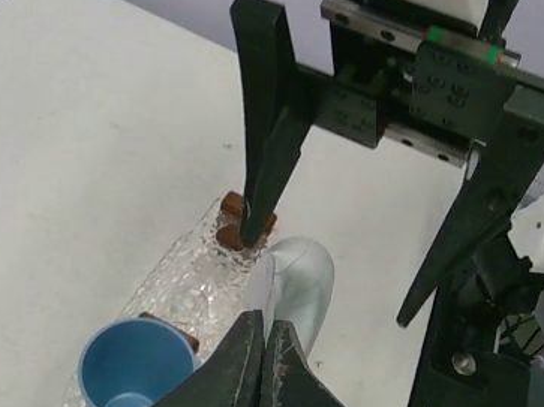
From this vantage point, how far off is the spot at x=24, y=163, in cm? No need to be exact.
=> roughly 69 centimetres
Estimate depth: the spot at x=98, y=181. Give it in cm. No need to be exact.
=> roughly 70 centimetres
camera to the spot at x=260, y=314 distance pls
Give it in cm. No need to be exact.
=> roughly 14 centimetres
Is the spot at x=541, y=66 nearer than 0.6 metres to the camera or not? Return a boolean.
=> false
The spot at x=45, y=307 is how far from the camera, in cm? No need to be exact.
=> roughly 58 centimetres
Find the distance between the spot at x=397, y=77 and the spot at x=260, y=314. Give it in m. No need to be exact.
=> roughly 0.16 metres
